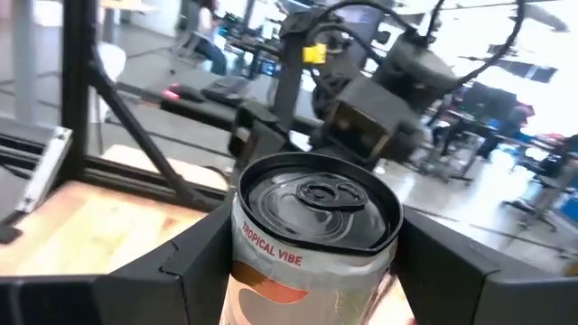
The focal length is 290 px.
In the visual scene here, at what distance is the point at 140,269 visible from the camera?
0.061 metres

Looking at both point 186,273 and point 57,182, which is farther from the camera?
point 57,182

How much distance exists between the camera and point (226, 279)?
0.289ft

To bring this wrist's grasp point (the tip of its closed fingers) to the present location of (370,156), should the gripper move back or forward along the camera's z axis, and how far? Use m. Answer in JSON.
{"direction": "forward", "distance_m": 0.113}

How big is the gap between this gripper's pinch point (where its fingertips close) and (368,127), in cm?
11.9

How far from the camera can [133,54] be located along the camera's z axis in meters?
3.926

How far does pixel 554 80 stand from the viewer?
392.3cm

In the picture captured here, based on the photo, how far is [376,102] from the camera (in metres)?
0.210

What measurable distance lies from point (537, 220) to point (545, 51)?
224.4 centimetres

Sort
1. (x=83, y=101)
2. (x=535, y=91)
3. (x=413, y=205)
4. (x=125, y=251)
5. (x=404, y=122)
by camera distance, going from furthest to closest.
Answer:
(x=535, y=91)
(x=413, y=205)
(x=83, y=101)
(x=125, y=251)
(x=404, y=122)

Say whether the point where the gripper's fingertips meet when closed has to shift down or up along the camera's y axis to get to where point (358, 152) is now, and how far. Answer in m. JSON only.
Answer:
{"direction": "up", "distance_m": 0.028}

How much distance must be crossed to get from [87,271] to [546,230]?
4.863 meters

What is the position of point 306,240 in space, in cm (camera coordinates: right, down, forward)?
(0.5, 2.0, 7.5)

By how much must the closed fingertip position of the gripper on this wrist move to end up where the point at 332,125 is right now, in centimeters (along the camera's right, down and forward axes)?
(2.5, -4.9, 11.7)

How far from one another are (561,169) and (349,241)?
192.10 inches

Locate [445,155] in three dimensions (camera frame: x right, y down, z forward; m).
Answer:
(2.533, -0.131, 4.639)

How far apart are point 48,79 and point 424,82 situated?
273.9 centimetres

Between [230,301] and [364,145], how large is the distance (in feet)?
0.520

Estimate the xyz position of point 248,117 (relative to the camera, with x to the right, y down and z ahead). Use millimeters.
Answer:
(-32, -39, 246)

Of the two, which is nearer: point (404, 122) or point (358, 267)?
point (358, 267)

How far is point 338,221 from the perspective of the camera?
0.283ft

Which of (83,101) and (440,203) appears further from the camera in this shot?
(440,203)

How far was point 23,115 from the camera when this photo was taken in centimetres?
205.3

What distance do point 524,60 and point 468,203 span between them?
2153mm

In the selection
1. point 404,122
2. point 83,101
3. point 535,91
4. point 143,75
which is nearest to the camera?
point 404,122

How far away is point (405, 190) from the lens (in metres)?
3.394

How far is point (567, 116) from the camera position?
399.1 centimetres
